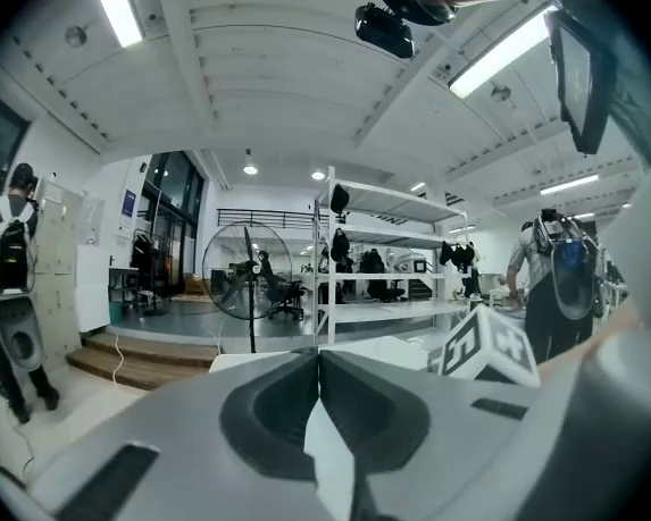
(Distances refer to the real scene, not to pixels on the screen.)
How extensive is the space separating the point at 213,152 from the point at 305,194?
13.697 feet

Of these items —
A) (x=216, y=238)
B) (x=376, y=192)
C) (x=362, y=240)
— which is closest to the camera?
(x=216, y=238)

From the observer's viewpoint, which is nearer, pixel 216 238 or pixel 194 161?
pixel 216 238

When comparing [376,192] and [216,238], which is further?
[376,192]

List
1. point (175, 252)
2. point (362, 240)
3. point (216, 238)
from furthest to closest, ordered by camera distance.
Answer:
point (175, 252) → point (362, 240) → point (216, 238)

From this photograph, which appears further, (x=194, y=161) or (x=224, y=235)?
(x=194, y=161)

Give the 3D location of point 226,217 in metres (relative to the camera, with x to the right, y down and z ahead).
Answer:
(-4.272, -1.920, 6.742)

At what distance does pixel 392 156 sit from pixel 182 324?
12.946ft

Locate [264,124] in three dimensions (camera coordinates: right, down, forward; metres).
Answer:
(-0.755, -1.744, 1.793)

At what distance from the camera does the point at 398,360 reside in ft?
1.58

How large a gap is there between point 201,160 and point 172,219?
2.30m

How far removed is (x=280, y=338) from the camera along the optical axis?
178.7 centimetres

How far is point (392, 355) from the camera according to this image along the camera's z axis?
517 millimetres

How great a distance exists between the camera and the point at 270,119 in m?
1.73

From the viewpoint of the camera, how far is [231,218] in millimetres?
6782

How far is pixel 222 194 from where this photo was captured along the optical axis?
6.73 m

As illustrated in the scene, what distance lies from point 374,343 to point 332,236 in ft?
3.10

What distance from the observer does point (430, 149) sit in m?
2.18

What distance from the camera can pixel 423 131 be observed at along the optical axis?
1845 mm

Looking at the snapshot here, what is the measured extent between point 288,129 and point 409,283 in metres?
4.70

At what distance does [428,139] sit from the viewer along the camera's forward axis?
6.470ft

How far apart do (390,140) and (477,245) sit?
502.2cm

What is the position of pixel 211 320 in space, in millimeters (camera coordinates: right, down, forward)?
(-1717, 905, 2212)
